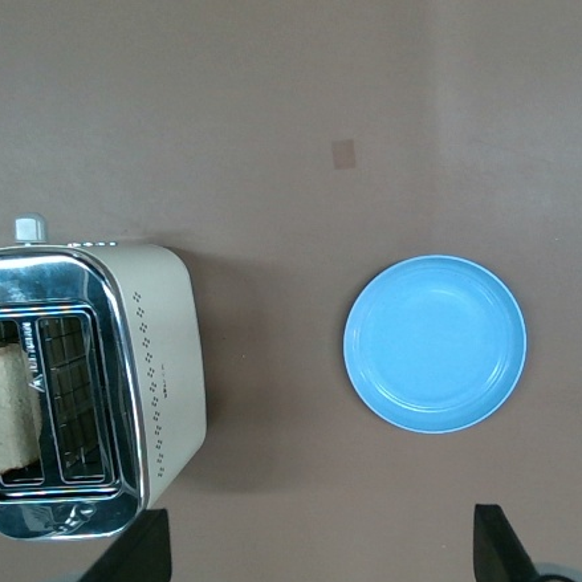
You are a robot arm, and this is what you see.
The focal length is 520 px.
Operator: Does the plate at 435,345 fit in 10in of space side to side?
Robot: Yep
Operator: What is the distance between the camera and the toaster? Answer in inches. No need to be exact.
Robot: 16
